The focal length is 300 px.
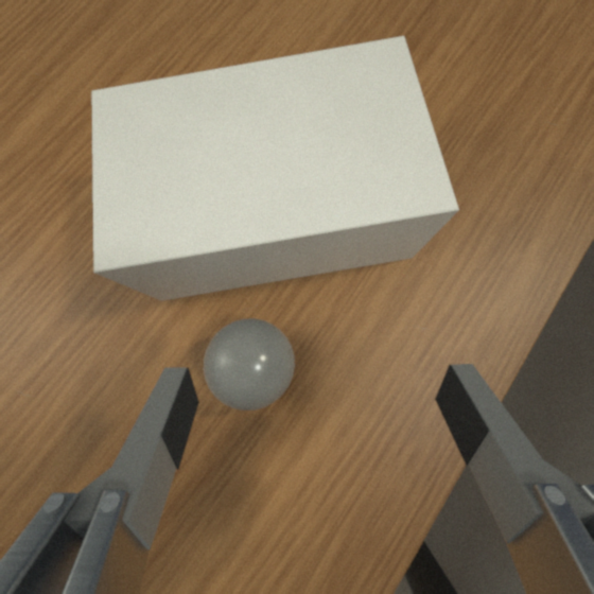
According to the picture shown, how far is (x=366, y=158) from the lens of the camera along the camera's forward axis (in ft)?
0.63

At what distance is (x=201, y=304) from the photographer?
267 mm

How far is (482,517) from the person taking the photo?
0.52m

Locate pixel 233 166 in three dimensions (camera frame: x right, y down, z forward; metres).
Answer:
(-0.042, -0.087, 0.196)

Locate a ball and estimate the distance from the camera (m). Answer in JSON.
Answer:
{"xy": [248, 364], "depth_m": 0.189}

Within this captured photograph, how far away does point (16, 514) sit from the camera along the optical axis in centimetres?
23.6

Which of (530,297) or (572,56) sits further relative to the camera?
(572,56)

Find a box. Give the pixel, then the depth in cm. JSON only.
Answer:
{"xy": [265, 172], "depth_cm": 19.4}

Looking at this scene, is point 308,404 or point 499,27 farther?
point 499,27

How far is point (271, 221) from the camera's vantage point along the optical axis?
0.19 metres

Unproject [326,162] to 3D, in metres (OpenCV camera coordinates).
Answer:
(0.019, -0.088, 0.194)

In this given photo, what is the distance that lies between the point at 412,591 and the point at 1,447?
700 mm

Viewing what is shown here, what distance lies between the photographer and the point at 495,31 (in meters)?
0.32

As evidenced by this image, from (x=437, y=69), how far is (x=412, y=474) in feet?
1.28

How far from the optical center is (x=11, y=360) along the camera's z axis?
26.4 centimetres

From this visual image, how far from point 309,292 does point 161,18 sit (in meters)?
0.37

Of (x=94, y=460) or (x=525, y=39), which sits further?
(x=525, y=39)

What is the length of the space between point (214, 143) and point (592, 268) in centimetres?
86.8

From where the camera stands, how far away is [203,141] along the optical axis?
20.1cm
